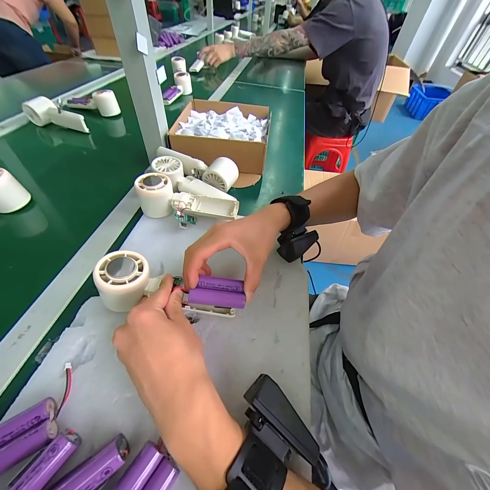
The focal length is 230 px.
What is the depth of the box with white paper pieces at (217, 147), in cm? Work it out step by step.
Edge pixels: (167, 135), (268, 135)
Actual span ≈ 24.0 cm
Span in pixels = 268 - 167 = 101 px
Distance = focal length × actual span / span in pixels = 230 × 24.0 / 101 = 54.7 cm
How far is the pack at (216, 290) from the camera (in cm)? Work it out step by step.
Edge pixels: (188, 291), (245, 299)
Actual span ≈ 6.8 cm
Span in pixels = √((245 - 188)² + (299 - 291)²) = 58 px
Distance = focal length × actual span / span in pixels = 230 × 6.8 / 58 = 27.0 cm
